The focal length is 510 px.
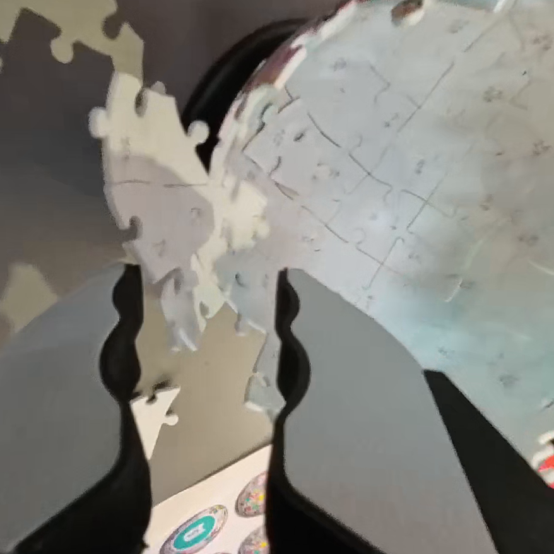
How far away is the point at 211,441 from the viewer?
24.8cm

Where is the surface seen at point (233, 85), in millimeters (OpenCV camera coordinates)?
(-14, -57, 157)

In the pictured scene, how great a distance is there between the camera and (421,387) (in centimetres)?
9.1

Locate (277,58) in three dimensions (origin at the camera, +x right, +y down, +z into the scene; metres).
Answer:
(-0.001, -0.047, 0.114)

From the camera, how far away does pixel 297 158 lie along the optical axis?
18.1 centimetres

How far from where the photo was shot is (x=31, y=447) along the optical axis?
0.230ft

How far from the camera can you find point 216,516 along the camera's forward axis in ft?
0.935

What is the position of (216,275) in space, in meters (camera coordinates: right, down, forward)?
(-0.019, 0.000, 0.154)

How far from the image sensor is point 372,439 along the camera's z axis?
79mm

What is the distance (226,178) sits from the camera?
14.8cm

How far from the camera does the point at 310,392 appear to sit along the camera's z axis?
8.7cm

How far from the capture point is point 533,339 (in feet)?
0.574
